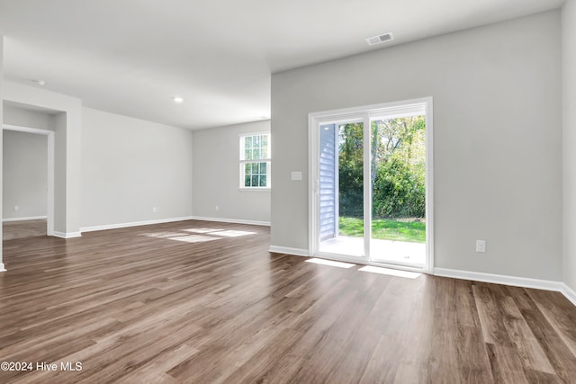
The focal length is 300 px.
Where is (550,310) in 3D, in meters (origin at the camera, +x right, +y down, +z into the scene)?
(2.09, 0.95, 2.36)

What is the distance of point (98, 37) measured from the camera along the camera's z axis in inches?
134

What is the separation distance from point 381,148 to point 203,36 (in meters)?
2.54

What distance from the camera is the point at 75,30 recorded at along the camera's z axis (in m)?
3.25

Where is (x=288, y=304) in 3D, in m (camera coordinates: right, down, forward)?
(0.00, 0.94, 2.48)

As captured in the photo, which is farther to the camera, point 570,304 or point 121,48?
point 121,48

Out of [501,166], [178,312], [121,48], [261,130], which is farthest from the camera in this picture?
[261,130]

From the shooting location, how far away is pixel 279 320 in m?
2.18

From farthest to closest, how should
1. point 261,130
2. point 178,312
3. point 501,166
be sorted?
1. point 261,130
2. point 501,166
3. point 178,312

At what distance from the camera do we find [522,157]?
9.71ft

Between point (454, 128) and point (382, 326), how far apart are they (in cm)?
233

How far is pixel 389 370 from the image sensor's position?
157cm

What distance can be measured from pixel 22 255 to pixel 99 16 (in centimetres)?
350

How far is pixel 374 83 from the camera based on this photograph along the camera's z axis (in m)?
3.69

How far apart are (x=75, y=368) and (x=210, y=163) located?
24.4 feet

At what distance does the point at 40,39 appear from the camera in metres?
3.46

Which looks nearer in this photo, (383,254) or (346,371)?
(346,371)

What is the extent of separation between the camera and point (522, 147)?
9.71ft

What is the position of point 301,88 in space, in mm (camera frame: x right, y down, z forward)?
(200, -1485, 4250)

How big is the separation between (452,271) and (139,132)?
7.54 m

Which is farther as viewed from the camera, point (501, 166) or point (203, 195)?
point (203, 195)

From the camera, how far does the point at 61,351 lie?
1.75 metres

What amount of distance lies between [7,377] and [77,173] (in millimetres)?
5377
